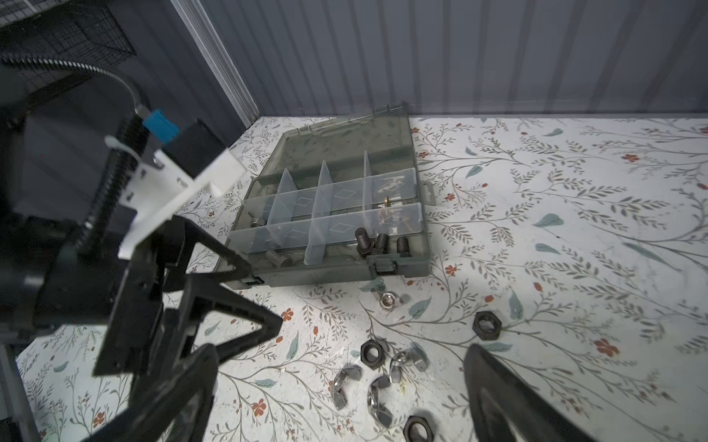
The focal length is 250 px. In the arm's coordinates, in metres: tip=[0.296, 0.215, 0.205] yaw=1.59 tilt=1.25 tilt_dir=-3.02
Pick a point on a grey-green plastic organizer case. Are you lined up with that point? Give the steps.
Grey-green plastic organizer case: pixel (340, 164)
Spot straight below the gripper: (403, 427)
Offset right in the picture ≈ -0.048 m
Offset up in the picture ≈ 0.325 m
Picture right, in the arm's axes = (cos(yaw), sin(yaw)) = (cos(1.59), sin(1.59)) = (-0.019, 1.000)
Picture up, in the arm's axes = (-sin(yaw), cos(yaw)) = (-1.000, -0.019)
Move = offset right × picture right + offset up × picture up = -0.048 × (-0.019, 1.000) + 0.325 × (-1.000, -0.019) = (-0.324, -0.054) m
Goal = tip + move = (0.296, 0.215) + (-0.324, -0.054) = (-0.028, 0.161) m
Distance to move = √((-0.324)² + (-0.054)²) = 0.328 m
Lined up (within 0.02 m)? 0.328 ≥ 0.02, so no
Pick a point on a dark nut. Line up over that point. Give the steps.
Dark nut: pixel (488, 324)
Spot straight below the gripper: (403, 427)
Offset right in the picture ≈ 0.099 m
Offset up in the picture ≈ 0.075 m
Picture right, in the arm's axes = (cos(yaw), sin(yaw)) = (cos(1.59), sin(1.59)) = (-0.019, 1.000)
Picture up, in the arm's axes = (-sin(yaw), cos(yaw)) = (-1.000, -0.019)
Move = offset right × picture right + offset up × picture up = 0.099 × (-0.019, 1.000) + 0.075 × (-1.000, -0.019) = (-0.077, 0.098) m
Goal = tip + move = (0.296, 0.215) + (-0.077, 0.098) = (0.219, 0.313) m
Distance to move = √((-0.077)² + 0.098²) = 0.125 m
Lined up before moving (within 0.02 m)? 0.125 ≥ 0.02, so no
